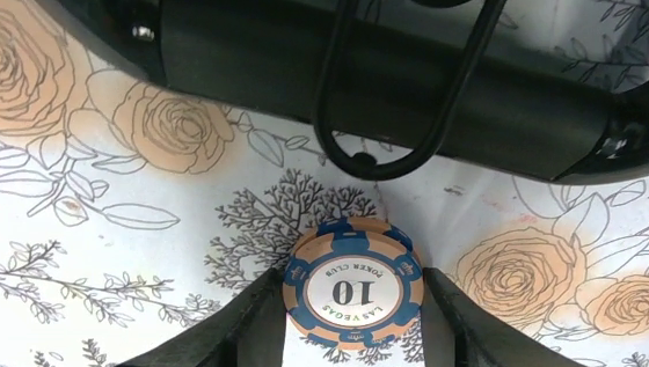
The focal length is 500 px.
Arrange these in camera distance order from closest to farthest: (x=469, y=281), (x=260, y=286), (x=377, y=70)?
1. (x=377, y=70)
2. (x=260, y=286)
3. (x=469, y=281)

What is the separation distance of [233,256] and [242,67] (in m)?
0.067

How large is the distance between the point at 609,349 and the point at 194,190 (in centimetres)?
14.4

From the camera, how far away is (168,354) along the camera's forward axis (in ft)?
0.278

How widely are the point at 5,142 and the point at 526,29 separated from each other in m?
0.129

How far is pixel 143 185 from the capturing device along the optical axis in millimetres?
135

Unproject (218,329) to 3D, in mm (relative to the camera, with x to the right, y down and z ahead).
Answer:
(-20, 28, 96)

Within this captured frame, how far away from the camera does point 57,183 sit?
0.446 feet

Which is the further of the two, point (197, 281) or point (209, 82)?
point (197, 281)

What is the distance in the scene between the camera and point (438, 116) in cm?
9.5

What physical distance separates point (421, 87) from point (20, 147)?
10.1 cm

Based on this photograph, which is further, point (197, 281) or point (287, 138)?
point (197, 281)

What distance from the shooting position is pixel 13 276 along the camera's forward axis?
0.153 m

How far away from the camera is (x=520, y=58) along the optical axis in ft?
0.373

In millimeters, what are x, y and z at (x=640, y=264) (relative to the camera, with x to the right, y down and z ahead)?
(95, 24, 142)

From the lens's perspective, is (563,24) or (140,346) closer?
(563,24)

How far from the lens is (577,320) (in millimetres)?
155

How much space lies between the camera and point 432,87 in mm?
95

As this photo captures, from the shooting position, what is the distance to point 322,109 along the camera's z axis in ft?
0.311

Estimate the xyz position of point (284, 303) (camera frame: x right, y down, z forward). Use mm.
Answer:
(-11, 34, 139)

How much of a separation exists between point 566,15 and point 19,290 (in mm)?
168

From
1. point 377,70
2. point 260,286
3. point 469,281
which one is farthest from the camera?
point 469,281
